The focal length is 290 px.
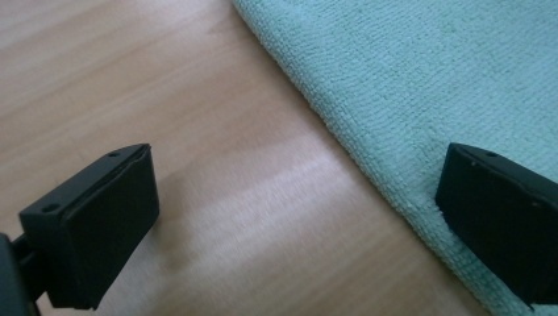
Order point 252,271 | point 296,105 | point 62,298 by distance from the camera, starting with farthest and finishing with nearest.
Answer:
1. point 296,105
2. point 252,271
3. point 62,298

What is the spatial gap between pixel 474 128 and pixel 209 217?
95 millimetres

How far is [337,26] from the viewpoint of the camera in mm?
110

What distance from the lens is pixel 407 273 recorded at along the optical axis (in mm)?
89

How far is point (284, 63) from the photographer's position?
0.102 metres

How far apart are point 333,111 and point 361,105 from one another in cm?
1.0

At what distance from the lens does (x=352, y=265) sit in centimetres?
9.1

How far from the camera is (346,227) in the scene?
0.312 ft

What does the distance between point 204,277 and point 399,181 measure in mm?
67

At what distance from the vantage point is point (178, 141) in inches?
4.19

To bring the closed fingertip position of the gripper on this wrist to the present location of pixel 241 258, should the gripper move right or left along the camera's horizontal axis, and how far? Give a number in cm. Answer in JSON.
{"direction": "left", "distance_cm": 2.2}

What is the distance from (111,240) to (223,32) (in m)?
0.099

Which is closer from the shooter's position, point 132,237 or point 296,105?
point 132,237

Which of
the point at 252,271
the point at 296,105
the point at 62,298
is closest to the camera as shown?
the point at 62,298

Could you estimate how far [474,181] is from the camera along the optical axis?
7.1 cm

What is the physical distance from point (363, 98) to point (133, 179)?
0.076 metres

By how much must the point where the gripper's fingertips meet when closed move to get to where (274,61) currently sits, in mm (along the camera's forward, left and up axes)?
(9, 12, 43)

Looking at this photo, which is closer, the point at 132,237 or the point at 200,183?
the point at 132,237

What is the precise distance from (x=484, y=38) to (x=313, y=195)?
0.309ft

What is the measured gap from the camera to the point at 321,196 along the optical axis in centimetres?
9.9

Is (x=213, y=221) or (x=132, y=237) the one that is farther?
(x=213, y=221)

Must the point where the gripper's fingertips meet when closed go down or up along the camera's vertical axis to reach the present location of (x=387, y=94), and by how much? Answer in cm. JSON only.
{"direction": "up", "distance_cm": 2.5}

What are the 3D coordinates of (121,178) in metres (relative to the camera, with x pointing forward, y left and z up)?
(0.068, 0.037, -0.005)

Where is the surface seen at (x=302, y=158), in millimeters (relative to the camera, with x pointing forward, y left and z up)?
(104, -8, 0)

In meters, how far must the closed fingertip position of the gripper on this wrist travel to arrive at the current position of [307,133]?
0.013

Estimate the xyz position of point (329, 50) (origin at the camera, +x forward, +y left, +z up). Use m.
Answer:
(0.105, -0.019, 0.039)

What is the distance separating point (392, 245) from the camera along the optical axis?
3.63 inches
